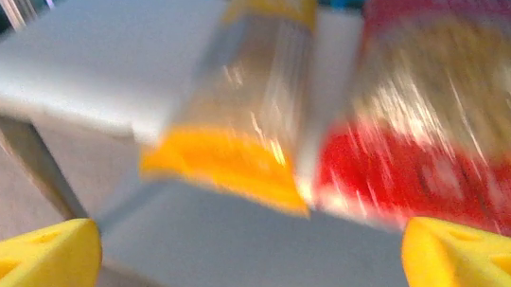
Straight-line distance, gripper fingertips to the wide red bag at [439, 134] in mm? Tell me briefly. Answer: 127 mm from the fingertips.
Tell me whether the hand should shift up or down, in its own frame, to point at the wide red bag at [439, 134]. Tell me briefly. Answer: Move the gripper down.
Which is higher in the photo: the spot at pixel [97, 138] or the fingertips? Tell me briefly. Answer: In the photo, the spot at pixel [97, 138] appears higher than the fingertips.
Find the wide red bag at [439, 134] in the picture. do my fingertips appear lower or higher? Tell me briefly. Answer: The fingertips are lower in the picture.
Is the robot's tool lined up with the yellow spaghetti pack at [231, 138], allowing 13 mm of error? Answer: no
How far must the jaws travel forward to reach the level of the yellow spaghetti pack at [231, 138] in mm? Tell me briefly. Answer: The yellow spaghetti pack at [231, 138] is 94 mm ahead.
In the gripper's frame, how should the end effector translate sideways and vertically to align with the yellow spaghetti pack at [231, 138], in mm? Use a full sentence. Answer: It's 9 mm left and 30 mm down in the gripper's frame.
